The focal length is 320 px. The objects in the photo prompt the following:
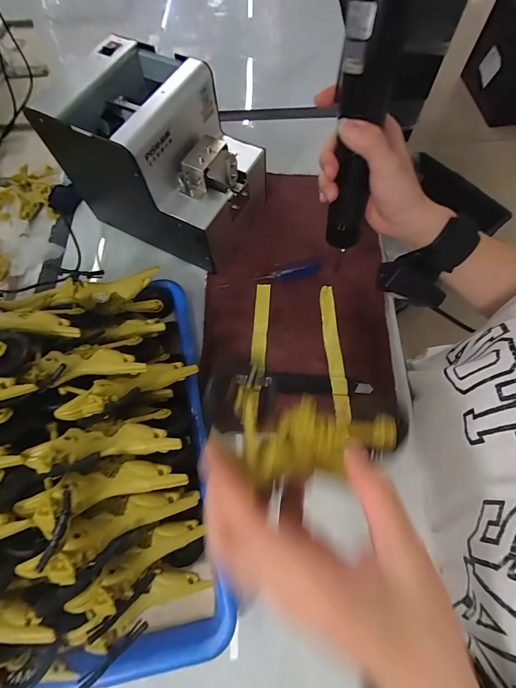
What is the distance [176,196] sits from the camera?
1.047 feet

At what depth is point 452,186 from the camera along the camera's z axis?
3.631ft

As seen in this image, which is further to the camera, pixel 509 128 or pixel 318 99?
pixel 509 128

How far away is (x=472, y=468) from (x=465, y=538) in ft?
0.142

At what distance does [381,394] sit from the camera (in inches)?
12.42

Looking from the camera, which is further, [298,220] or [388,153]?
[298,220]

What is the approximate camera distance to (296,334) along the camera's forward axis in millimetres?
345

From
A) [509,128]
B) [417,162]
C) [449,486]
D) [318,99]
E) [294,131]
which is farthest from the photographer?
[509,128]

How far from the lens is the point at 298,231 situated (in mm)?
396

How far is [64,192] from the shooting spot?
0.422 m

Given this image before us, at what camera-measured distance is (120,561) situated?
234mm

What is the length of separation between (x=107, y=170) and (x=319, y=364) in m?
0.285

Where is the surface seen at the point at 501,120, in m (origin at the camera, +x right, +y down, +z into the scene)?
(1.184, -1.087, 1.544)

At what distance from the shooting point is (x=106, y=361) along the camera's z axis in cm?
25.8

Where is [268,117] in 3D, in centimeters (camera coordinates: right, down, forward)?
(1.6, -33.9, 47.7)

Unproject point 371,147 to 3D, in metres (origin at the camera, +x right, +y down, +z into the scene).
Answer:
(0.084, -0.146, 0.236)

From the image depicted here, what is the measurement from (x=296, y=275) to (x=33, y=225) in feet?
1.139

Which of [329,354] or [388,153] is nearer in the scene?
[388,153]

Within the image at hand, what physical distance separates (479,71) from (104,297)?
2148 millimetres

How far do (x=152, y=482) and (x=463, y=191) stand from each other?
50.83 inches

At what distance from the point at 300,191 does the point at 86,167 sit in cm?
24.8

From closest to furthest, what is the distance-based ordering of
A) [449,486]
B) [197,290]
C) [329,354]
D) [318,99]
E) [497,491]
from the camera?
[497,491] < [449,486] < [318,99] < [329,354] < [197,290]

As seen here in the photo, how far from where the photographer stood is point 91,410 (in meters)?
0.233
